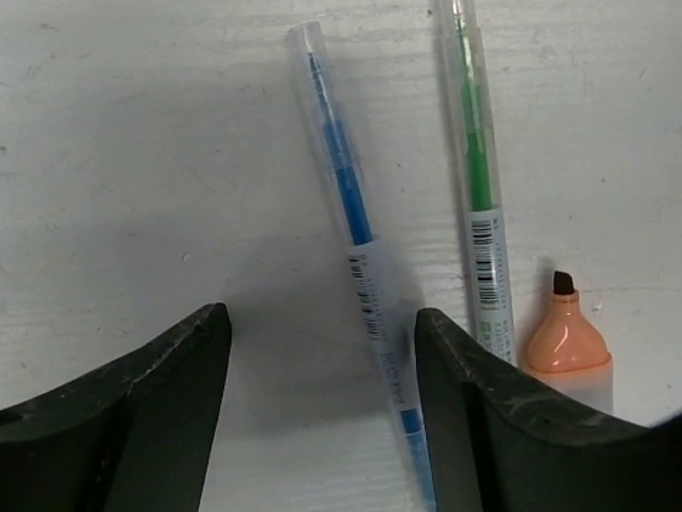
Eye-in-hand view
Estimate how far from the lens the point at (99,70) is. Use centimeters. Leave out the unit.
13
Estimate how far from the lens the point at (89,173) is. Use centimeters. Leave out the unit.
14
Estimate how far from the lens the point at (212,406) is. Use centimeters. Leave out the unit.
13
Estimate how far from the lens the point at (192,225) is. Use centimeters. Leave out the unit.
14
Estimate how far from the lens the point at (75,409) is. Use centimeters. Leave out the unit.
8
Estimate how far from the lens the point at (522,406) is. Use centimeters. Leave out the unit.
8
